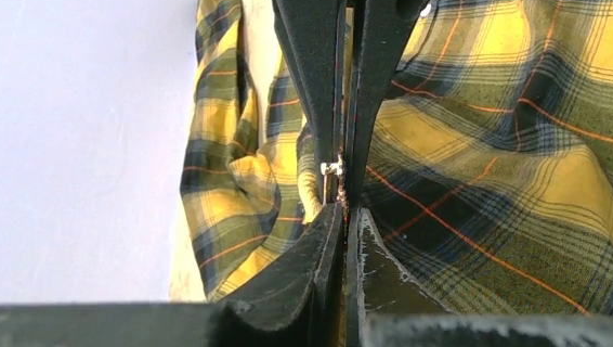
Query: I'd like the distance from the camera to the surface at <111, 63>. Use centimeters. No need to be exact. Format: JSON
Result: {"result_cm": 71}
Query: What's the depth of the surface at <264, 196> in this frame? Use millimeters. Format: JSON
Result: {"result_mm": 511}
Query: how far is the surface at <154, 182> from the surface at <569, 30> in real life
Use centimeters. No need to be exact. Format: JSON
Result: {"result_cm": 60}
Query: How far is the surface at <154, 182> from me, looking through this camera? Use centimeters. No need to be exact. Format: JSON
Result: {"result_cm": 72}
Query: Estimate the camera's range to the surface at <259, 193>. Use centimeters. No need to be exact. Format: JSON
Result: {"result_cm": 51}
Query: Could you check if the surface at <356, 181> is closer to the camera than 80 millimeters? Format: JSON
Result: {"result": false}
